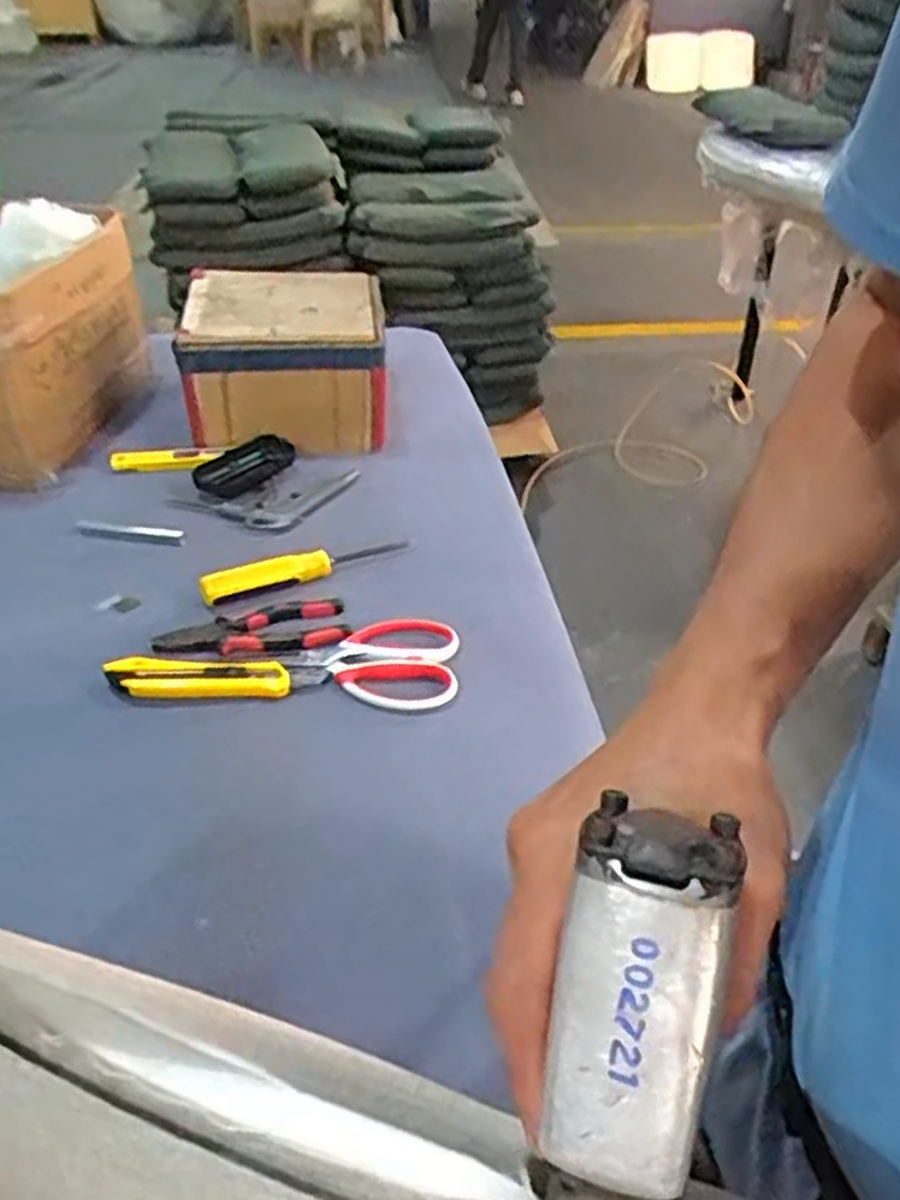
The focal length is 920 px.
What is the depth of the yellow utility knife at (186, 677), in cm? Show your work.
Edges: (105, 677), (290, 677)
Real size across the line of sight ≈ 14.3 cm
Size in the image = 290 - 105 = 185 px
Depth = focal length · real size / size in the image = 920 · 14.3 / 185 = 71.1 cm
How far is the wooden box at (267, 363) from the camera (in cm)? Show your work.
Edges: (173, 355), (386, 355)
Real size across the line of sight ≈ 24.0 cm
Size in the image = 386 - 173 = 213 px
Depth = focal length · real size / size in the image = 920 · 24.0 / 213 = 103.7 cm
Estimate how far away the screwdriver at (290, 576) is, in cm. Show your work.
Edges: (200, 591), (408, 542)
Real size across the line of sight ≈ 19.2 cm
Size in the image = √((408 - 200)² + (591 - 542)²) = 214 px
Depth = focal length · real size / size in the image = 920 · 19.2 / 214 = 82.5 cm
